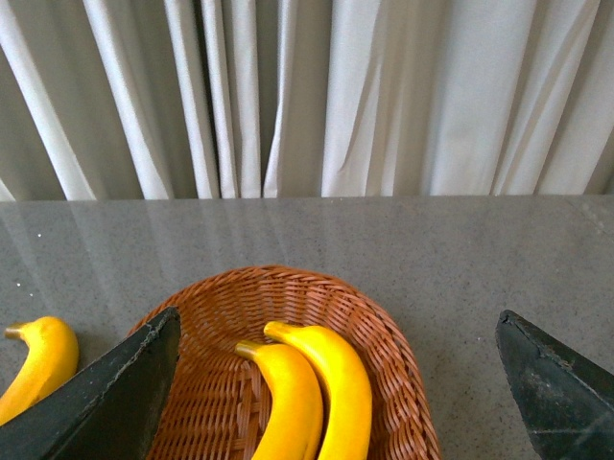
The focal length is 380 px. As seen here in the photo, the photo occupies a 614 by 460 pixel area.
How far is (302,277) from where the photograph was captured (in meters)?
0.378

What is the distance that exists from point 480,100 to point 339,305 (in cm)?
39.4

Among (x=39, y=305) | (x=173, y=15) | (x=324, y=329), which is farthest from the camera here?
(x=173, y=15)

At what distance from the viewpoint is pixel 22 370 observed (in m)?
0.330

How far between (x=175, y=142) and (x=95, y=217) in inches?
6.97

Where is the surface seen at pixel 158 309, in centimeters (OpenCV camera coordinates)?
(-13.5, 6.8, 34.5)

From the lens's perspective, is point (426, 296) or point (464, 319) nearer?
point (464, 319)

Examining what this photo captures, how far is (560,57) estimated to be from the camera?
0.506m

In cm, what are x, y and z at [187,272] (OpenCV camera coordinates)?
(-15.5, 5.0, 49.5)

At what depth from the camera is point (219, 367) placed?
35.5 centimetres

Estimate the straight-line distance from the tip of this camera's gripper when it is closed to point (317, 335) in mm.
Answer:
245

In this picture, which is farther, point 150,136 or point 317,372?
point 150,136

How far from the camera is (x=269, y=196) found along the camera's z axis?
26.01 inches

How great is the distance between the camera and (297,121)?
59.6 centimetres

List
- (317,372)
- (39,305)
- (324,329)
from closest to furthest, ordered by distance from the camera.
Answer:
(317,372)
(324,329)
(39,305)

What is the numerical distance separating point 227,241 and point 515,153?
1.535ft

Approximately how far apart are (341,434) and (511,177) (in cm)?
54.4

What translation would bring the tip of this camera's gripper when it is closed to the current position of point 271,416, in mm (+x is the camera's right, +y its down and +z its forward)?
(-34, 110, 176)

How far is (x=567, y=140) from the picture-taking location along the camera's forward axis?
1.961ft

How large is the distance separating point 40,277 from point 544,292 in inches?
24.76

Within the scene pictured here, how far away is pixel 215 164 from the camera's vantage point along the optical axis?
639 mm

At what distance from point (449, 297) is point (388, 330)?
158mm

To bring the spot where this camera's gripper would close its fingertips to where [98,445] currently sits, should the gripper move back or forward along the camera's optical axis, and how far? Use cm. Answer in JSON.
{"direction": "back", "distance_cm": 3.4}

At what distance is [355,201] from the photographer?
0.646 m

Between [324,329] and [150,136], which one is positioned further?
[150,136]

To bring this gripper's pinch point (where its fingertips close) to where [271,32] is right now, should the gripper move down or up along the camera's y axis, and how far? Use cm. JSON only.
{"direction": "up", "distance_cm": 30.2}

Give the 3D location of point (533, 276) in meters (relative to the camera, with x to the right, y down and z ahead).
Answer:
(0.285, 0.053, 0.477)
